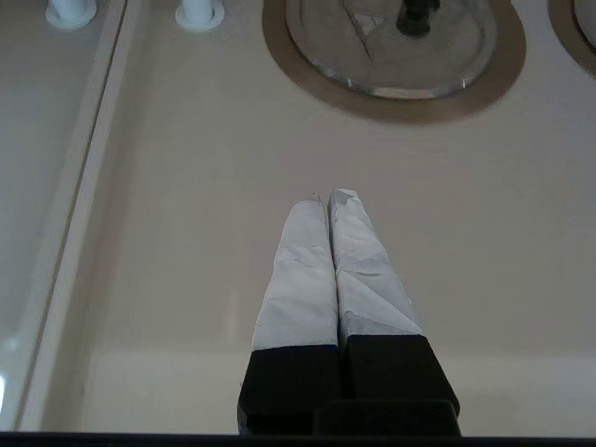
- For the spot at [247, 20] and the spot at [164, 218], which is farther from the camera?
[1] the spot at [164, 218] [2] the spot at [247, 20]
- 2
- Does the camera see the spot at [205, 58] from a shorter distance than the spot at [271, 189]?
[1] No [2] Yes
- 1
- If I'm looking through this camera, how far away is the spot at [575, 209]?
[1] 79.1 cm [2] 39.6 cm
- 2
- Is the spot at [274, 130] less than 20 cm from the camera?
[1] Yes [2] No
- 2
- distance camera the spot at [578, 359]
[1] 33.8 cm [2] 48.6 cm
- 1
